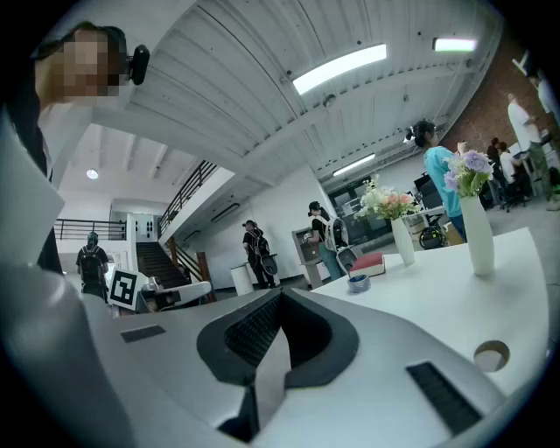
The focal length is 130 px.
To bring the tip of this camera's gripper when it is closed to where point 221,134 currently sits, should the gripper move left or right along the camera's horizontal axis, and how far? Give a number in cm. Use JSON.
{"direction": "left", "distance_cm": 89.9}

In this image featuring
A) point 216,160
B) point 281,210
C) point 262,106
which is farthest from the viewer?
point 281,210

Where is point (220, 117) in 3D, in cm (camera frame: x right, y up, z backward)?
(-82.7, 148.1, -145.9)

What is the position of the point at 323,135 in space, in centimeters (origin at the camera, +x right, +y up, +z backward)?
(88.0, 182.5, -235.2)

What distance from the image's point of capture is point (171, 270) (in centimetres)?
333.0

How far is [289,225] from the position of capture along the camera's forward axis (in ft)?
10.527

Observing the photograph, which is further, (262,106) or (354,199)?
(354,199)

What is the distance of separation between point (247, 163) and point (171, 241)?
416.5cm

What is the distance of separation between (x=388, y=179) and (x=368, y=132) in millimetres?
2349

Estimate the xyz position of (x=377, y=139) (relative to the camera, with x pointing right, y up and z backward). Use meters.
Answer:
(2.674, 2.329, -2.795)

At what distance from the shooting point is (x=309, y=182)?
3104 millimetres

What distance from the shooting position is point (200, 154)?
172.3cm

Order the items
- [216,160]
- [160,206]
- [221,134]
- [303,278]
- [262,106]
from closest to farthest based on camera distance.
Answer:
[262,106] → [221,134] → [216,160] → [303,278] → [160,206]

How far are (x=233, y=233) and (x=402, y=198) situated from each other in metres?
4.138

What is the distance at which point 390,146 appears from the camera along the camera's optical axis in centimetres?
308.7

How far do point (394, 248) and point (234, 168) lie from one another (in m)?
4.549

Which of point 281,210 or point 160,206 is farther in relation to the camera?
point 160,206

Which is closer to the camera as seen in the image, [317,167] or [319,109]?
[319,109]

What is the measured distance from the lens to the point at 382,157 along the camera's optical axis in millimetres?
3427

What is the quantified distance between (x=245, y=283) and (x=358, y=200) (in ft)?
15.638

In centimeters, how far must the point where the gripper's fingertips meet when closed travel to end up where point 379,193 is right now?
63.4

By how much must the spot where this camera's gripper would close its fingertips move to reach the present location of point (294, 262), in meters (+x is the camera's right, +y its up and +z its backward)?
(0.338, -0.870, -2.945)

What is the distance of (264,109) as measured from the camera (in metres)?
1.555

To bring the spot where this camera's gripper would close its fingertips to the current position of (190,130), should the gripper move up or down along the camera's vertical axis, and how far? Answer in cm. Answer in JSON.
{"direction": "up", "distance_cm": 137.6}

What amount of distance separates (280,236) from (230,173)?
184.4cm

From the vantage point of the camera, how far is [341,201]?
16.072 ft

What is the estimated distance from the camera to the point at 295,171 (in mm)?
3272
